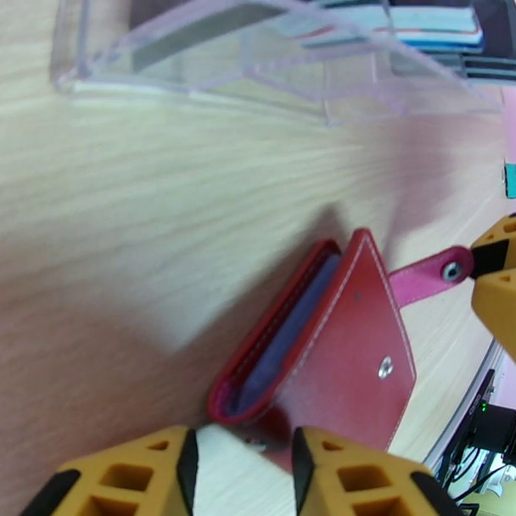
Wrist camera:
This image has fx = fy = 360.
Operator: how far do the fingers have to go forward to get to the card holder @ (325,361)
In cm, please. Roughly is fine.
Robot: ~2 cm
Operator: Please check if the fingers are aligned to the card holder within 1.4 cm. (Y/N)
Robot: N
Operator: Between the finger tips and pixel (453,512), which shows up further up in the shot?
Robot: the finger tips
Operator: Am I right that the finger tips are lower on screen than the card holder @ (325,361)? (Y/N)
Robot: Y
